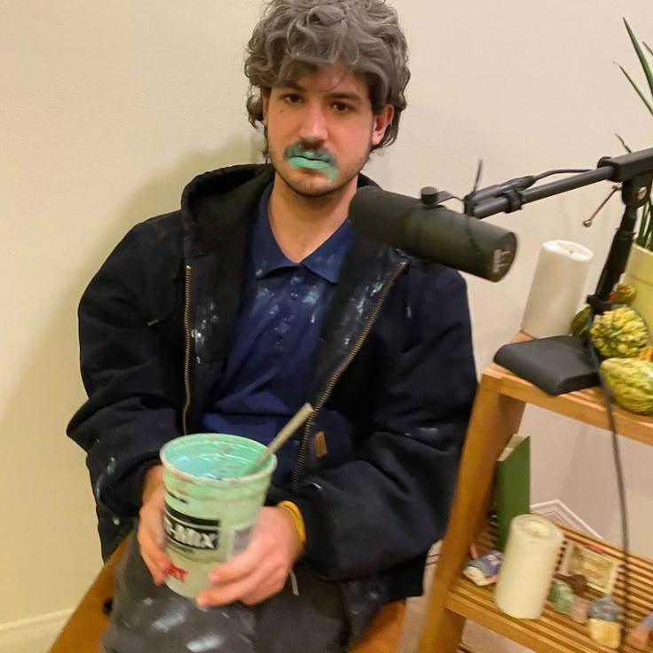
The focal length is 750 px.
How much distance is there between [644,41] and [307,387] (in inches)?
33.4

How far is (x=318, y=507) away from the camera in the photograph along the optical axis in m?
0.93

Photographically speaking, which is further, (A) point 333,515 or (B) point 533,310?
(B) point 533,310

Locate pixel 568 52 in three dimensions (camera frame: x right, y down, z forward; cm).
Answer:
(41, -47, 127)

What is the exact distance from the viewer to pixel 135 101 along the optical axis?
1088 mm

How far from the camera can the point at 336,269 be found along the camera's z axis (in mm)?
1055

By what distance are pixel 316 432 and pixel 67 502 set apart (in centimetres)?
55

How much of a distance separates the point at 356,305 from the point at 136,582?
1.47 feet

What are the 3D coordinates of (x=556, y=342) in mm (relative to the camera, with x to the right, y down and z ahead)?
(327, 23, 1058)

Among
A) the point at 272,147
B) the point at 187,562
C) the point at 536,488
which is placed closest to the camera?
the point at 187,562

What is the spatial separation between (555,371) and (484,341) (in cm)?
50

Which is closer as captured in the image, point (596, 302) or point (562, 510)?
point (596, 302)

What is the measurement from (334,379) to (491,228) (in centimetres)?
40

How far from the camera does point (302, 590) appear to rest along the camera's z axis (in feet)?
3.09

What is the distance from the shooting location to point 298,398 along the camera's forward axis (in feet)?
3.48

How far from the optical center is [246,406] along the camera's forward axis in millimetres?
1065

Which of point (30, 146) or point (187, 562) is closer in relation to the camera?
point (187, 562)

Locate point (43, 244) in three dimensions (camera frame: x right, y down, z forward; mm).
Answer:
(-429, -125, 1132)

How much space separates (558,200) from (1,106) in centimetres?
94

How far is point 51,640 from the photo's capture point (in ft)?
4.60

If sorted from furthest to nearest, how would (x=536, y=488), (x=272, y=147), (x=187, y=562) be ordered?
1. (x=536, y=488)
2. (x=272, y=147)
3. (x=187, y=562)

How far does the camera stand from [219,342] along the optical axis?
3.43 ft

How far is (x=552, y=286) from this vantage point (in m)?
1.08
